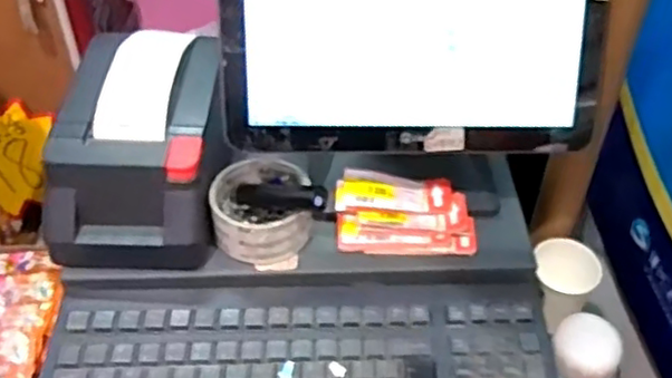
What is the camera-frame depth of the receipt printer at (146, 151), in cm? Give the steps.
Opposite edges: (138, 30), (138, 269)
Physical size parallel to the image plane ≈ 20.6 cm
Size in pixels = 269 − 30 = 239 px
Focal length ≈ 710 px
Distance = focal length × physical size ÷ size in pixels = 710 × 20.6 ÷ 239 = 61.2 cm
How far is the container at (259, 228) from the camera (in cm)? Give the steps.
Opposite edges: (259, 156), (259, 268)
Physical size parallel to the image plane ≈ 9.6 cm
Size in pixels = 268 − 156 = 112 px
Distance = focal length × physical size ÷ size in pixels = 710 × 9.6 ÷ 112 = 60.9 cm
